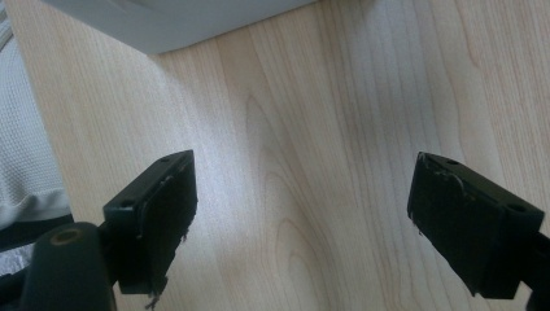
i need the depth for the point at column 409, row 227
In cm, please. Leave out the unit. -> 16.7
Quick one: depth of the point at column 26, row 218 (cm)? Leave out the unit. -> 26.5
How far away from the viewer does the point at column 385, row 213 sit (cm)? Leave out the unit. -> 16.7
